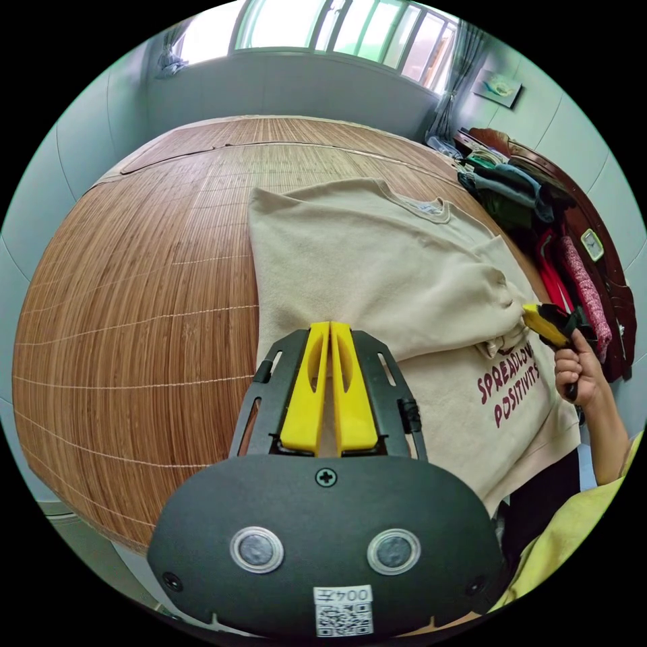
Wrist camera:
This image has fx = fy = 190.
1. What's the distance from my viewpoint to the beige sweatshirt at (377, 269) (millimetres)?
Depth: 217 millimetres.
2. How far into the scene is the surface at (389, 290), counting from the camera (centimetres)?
20.4 centimetres.
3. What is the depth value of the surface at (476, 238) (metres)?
0.361 metres or so.
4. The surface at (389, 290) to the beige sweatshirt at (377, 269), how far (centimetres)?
Best guess: 3.3 centimetres.
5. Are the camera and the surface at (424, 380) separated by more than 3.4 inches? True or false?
true
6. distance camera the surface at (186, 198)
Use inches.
It's 9.0 inches away.
